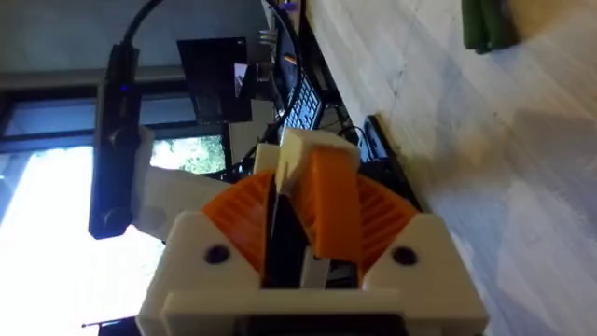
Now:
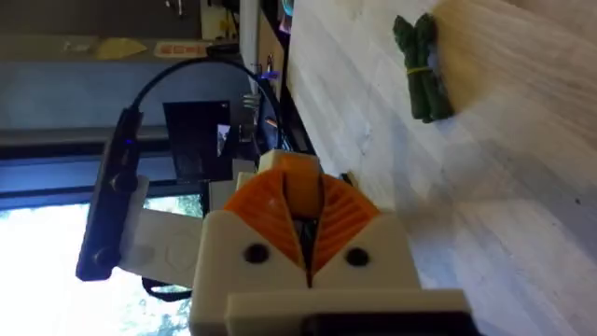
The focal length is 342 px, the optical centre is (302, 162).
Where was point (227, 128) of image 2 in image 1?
[244, 67]
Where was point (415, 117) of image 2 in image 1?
[467, 47]
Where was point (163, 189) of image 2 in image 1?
[184, 130]
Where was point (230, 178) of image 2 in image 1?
[250, 120]
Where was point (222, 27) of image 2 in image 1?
out of view
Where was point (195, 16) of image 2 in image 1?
out of view
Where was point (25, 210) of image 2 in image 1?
[58, 150]
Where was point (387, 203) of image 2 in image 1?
[422, 148]
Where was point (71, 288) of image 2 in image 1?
hidden
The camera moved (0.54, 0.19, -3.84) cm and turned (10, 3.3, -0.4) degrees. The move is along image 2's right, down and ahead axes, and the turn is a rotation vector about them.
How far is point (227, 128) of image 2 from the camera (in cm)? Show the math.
In image 1: (244, 67)
Lens distortion: small
With the camera's turn undone = (244, 67) rotated by (-10, -3.3, 0.4) degrees = (226, 128)
Parallax in x = 226 - 227 = -1 px, too small to triangulate
Depth by eye: about 209.8 cm
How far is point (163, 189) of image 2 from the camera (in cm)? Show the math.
In image 1: (184, 130)
Lens distortion: small
With the camera's turn undone = (184, 130) rotated by (-10, -3.3, 0.4) degrees = (162, 189)
Parallax in x = 162 - 163 = -1 px, too small to triangulate
Depth by eye: about 344.4 cm
